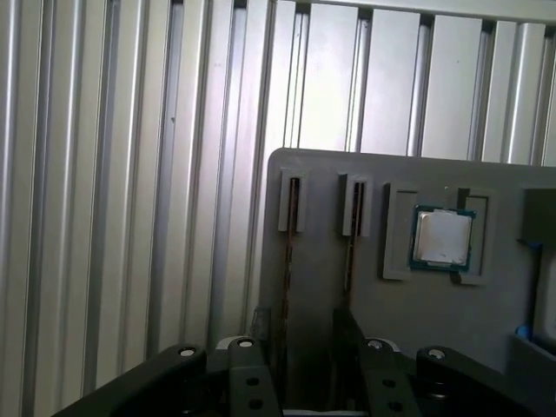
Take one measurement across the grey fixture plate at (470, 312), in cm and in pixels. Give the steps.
Physical size ≈ 17.0 cm
Edge pixels: (263, 268), (534, 287)
Size in the image = sqrt((534 - 263)^2 + (287 - 268)^2) = 272 px
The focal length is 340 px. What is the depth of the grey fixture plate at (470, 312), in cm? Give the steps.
Depth = focal length * physical size / size in the image = 340 * 17.0 / 272 = 21.2 cm
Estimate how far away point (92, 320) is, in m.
0.223
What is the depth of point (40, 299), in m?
0.223
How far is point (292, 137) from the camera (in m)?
0.216
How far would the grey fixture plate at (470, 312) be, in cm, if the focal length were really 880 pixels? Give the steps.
Depth = focal length * physical size / size in the image = 880 * 17.0 / 272 = 55.0 cm
